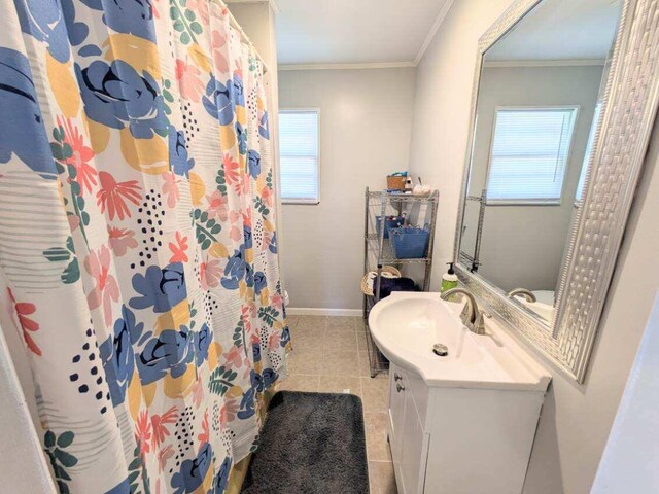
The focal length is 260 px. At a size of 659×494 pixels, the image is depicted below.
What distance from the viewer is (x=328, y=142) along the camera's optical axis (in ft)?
8.31

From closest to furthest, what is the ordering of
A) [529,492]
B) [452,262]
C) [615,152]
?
[615,152]
[529,492]
[452,262]

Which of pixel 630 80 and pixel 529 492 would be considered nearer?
pixel 630 80

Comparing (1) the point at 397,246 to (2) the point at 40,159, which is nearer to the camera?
(2) the point at 40,159

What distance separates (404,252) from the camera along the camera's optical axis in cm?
187

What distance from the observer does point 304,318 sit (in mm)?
2857

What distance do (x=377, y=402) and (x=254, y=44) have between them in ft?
8.02

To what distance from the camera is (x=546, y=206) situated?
0.80 metres

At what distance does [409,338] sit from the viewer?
3.97 feet

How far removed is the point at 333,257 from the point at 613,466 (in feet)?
7.93

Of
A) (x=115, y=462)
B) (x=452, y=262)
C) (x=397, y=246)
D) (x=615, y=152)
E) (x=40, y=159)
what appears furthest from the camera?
(x=397, y=246)

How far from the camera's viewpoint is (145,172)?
602 millimetres

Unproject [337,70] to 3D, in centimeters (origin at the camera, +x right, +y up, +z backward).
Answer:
(7, 160, -239)

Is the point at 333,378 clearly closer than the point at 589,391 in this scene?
No

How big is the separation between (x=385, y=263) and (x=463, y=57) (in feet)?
4.25

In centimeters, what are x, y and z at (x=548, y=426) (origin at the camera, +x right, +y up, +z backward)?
(60, -50, -73)

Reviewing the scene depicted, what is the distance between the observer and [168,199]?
2.12 ft

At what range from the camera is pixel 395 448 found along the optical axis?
124cm

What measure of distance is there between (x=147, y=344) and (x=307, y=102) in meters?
2.44

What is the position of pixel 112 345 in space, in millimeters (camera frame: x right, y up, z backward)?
(-426, -193, -517)

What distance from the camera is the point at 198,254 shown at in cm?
81

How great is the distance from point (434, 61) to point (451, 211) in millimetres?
1169

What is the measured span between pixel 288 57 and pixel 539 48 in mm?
2006
